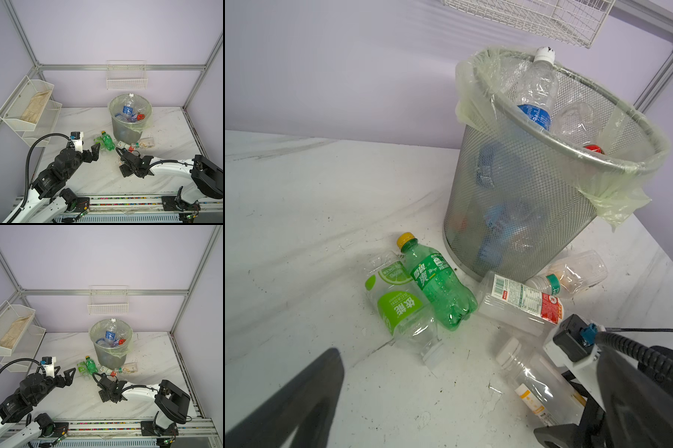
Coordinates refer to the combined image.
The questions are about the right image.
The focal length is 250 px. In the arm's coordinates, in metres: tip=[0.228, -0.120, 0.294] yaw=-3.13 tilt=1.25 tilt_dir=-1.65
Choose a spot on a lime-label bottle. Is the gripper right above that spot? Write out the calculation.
Lime-label bottle: at (399, 306)
Spot straight below the gripper: (396, 446)
Offset right in the picture ≈ -0.028 m
Offset up in the picture ≈ 0.125 m
Picture right, in the arm's axes = (cos(yaw), sin(yaw)) = (cos(-3.13), sin(-3.13)) = (-1.000, -0.012)
Picture up, in the arm's axes = (-sin(yaw), cos(yaw)) = (0.012, -1.000)
Move = offset right × picture right + offset up × picture up = -0.028 × (-1.000, -0.012) + 0.125 × (0.012, -1.000) = (0.030, -0.125) m
Goal = tip + move = (0.228, -0.120) + (0.030, -0.125) = (0.258, -0.245) m
Length of the move = √(0.030² + (-0.125)²) = 0.129 m
Lined up (within 0.02 m)? 0.129 ≥ 0.02, so no
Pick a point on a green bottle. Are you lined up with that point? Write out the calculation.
Green bottle: at (438, 286)
Spot straight below the gripper: (396, 446)
Offset right in the picture ≈ 0.020 m
Offset up in the picture ≈ 0.162 m
Picture right, in the arm's axes = (cos(yaw), sin(yaw)) = (cos(-3.13), sin(-3.13)) = (-1.000, -0.012)
Picture up, in the arm's axes = (-sin(yaw), cos(yaw)) = (0.012, -1.000)
Move = offset right × picture right + offset up × picture up = 0.020 × (-1.000, -0.012) + 0.162 × (0.012, -1.000) = (-0.018, -0.162) m
Goal = tip + move = (0.228, -0.120) + (-0.018, -0.162) = (0.210, -0.282) m
Length of the move = √((-0.018)² + (-0.162)²) = 0.163 m
Lined up (within 0.02 m)? 0.163 ≥ 0.02, so no
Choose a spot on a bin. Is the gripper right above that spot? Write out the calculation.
Bin: at (511, 201)
Spot straight below the gripper: (396, 446)
Offset right in the picture ≈ 0.082 m
Offset up in the picture ≈ 0.209 m
Picture right, in the arm's axes = (cos(yaw), sin(yaw)) = (cos(-3.13), sin(-3.13)) = (-1.000, -0.012)
Picture up, in the arm's axes = (-sin(yaw), cos(yaw)) = (0.012, -1.000)
Move = offset right × picture right + offset up × picture up = 0.082 × (-1.000, -0.012) + 0.209 × (0.012, -1.000) = (-0.079, -0.210) m
Goal = tip + move = (0.228, -0.120) + (-0.079, -0.210) = (0.149, -0.330) m
Length of the move = √((-0.079)² + (-0.210)²) = 0.224 m
Lined up (within 0.02 m)? 0.224 ≥ 0.02, so no
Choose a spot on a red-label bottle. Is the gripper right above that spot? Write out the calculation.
Red-label bottle: at (520, 301)
Spot straight below the gripper: (396, 446)
Offset right in the picture ≈ 0.145 m
Offset up in the picture ≈ 0.154 m
Picture right, in the arm's axes = (cos(yaw), sin(yaw)) = (cos(-3.13), sin(-3.13)) = (-1.000, -0.012)
Picture up, in the arm's axes = (-sin(yaw), cos(yaw)) = (0.012, -1.000)
Move = offset right × picture right + offset up × picture up = 0.145 × (-1.000, -0.012) + 0.154 × (0.012, -1.000) = (-0.143, -0.156) m
Goal = tip + move = (0.228, -0.120) + (-0.143, -0.156) = (0.085, -0.276) m
Length of the move = √((-0.143)² + (-0.156)²) = 0.212 m
Lined up (within 0.02 m)? 0.212 ≥ 0.02, so no
